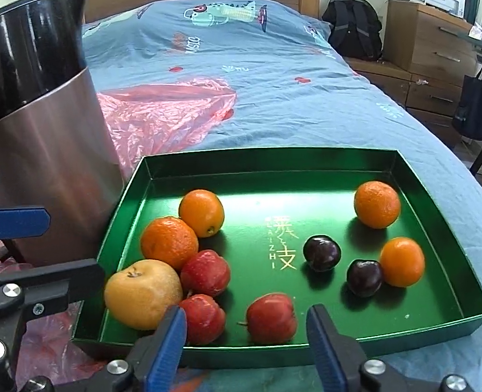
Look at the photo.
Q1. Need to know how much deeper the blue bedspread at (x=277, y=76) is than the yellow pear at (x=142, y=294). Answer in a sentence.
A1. Subtracting the depth of the yellow pear at (x=142, y=294) from that of the blue bedspread at (x=277, y=76) gives 20.5 in.

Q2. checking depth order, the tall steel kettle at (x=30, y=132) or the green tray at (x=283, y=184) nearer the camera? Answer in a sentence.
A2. Comparing the tall steel kettle at (x=30, y=132) and the green tray at (x=283, y=184), the smaller distance from the camera belongs to the tall steel kettle.

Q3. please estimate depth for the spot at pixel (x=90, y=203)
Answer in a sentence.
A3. The range from the camera to the spot at pixel (x=90, y=203) is 8.8 in.

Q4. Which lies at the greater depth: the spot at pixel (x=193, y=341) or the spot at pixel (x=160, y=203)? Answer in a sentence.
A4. Comparing how far the spot at pixel (x=193, y=341) and the spot at pixel (x=160, y=203) are from the camera, the farther is the spot at pixel (x=160, y=203).

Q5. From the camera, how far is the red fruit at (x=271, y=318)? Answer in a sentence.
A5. The z-distance from the camera to the red fruit at (x=271, y=318) is 6.3 in.

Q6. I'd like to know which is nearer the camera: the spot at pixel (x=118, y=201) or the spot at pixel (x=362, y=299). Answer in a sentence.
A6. Between the spot at pixel (x=118, y=201) and the spot at pixel (x=362, y=299), the lens is nearest to the spot at pixel (x=362, y=299).

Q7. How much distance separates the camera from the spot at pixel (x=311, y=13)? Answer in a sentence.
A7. From the lens, the spot at pixel (x=311, y=13) is about 56.3 in away.

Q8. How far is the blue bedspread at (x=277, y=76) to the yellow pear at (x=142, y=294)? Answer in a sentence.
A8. Measured in 3D, the distance from the blue bedspread at (x=277, y=76) to the yellow pear at (x=142, y=294) is 25.7 in.

